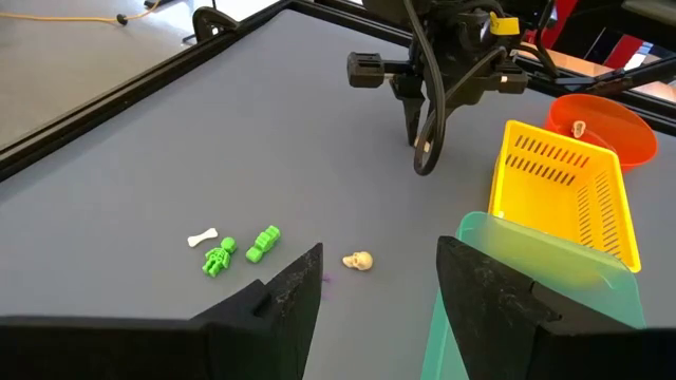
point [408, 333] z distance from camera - 266 millimeters
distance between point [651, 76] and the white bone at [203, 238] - 576 millimeters
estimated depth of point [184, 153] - 365 millimeters
